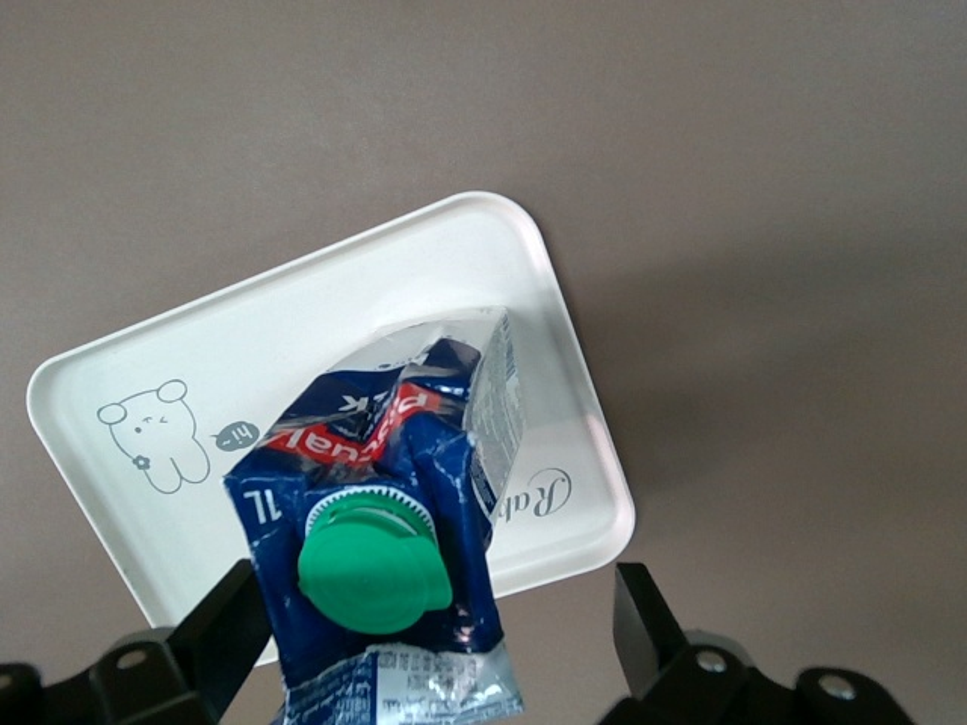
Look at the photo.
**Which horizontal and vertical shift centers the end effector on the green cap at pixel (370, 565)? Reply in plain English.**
The move is 1.5 cm left and 2.0 cm up.

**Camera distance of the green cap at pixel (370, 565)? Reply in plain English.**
That's 12.7 cm.

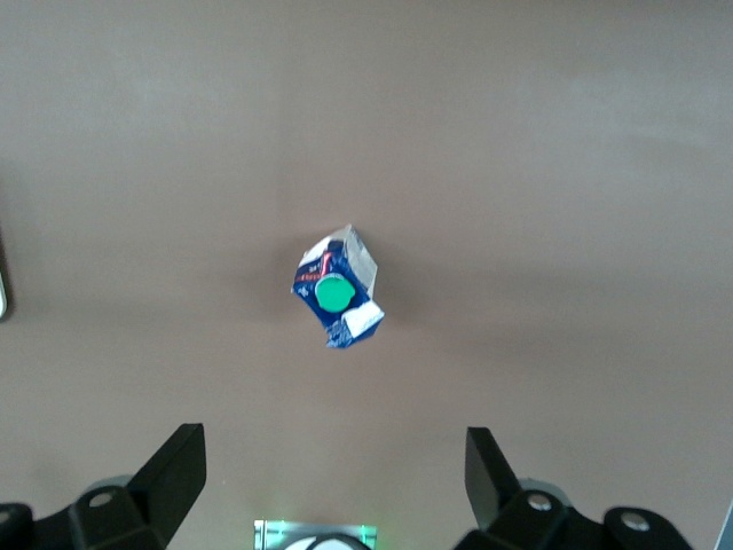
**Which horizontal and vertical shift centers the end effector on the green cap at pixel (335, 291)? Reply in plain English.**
The move is 1.8 cm left and 1.9 cm up.

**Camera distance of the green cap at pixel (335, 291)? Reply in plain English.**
That's 39.6 cm.

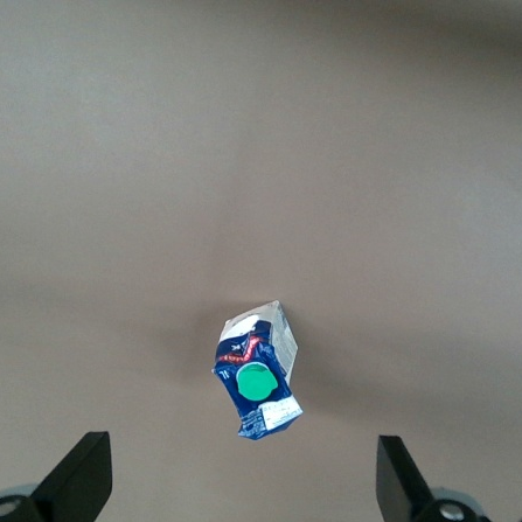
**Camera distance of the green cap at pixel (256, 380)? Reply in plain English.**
That's 39.0 cm.

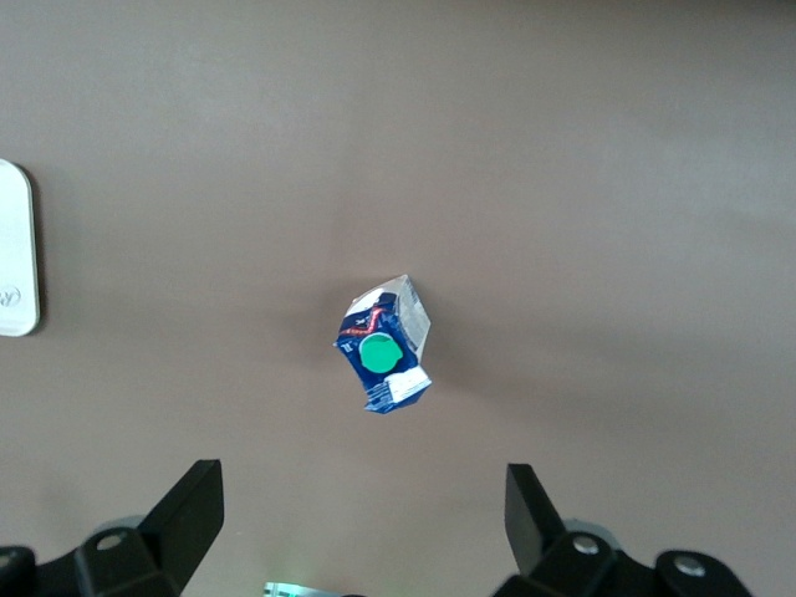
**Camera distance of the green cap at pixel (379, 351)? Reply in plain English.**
That's 39.6 cm.

